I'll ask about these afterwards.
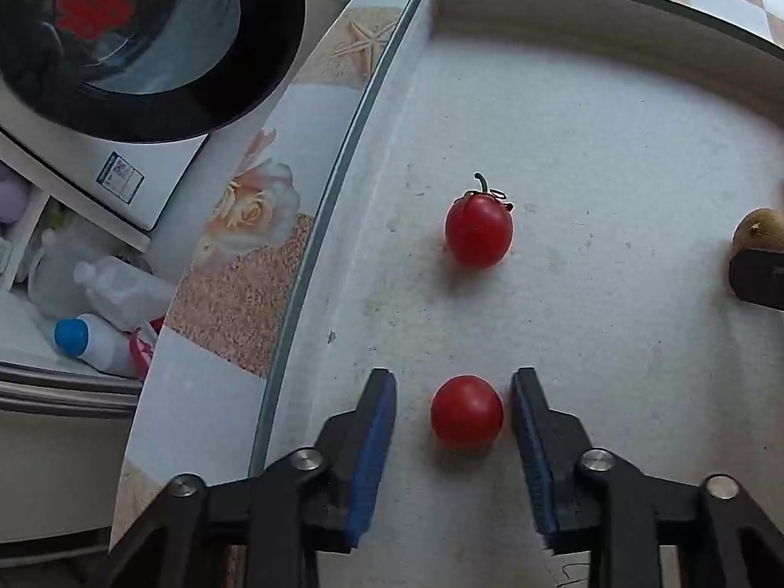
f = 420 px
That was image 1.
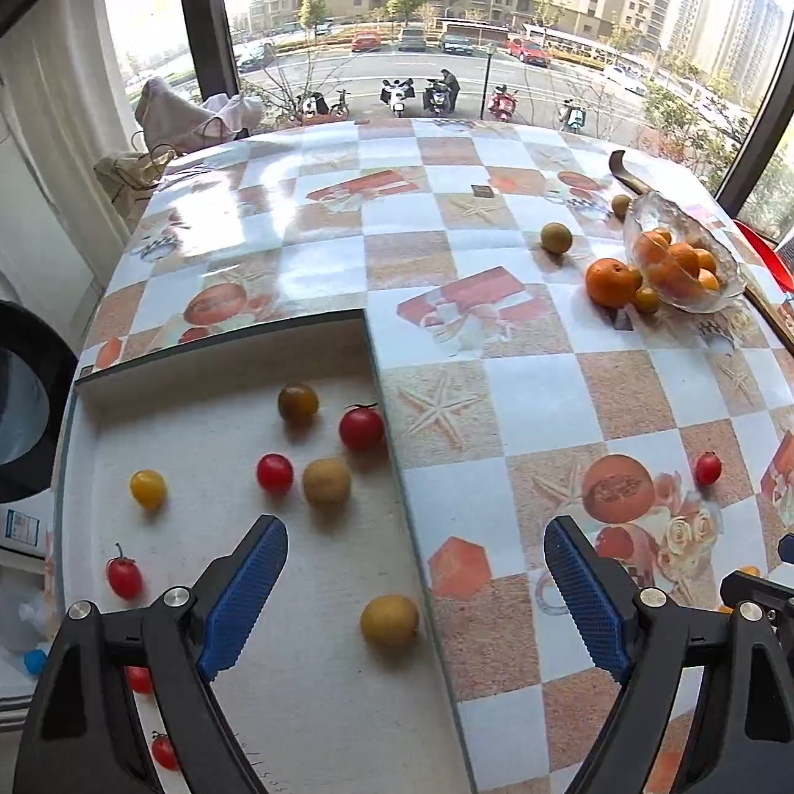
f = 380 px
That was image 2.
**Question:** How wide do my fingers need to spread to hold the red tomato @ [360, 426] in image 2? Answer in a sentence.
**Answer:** To fit around the red tomato @ [360, 426] in image 2, the fingers should spread 0.023 metres.

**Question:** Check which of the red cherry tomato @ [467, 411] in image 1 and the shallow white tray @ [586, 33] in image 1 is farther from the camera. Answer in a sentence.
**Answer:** Of the red cherry tomato @ [467, 411] in image 1 and the shallow white tray @ [586, 33] in image 1, the camera is farther from the shallow white tray.

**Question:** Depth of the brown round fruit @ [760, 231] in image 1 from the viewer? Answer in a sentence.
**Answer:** The brown round fruit @ [760, 231] in image 1 appears at a camera distance of 0.120 metres.

